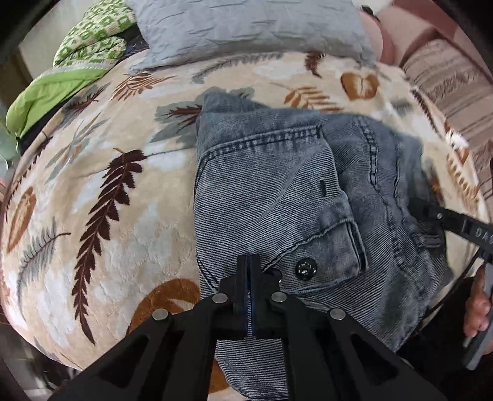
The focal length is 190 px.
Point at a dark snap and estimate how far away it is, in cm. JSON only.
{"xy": [304, 270], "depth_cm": 11.5}
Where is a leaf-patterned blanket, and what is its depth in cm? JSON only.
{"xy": [92, 200], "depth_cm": 16.9}
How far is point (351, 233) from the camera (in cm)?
10.7
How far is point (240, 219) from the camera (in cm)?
12.5
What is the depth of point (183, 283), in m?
0.14
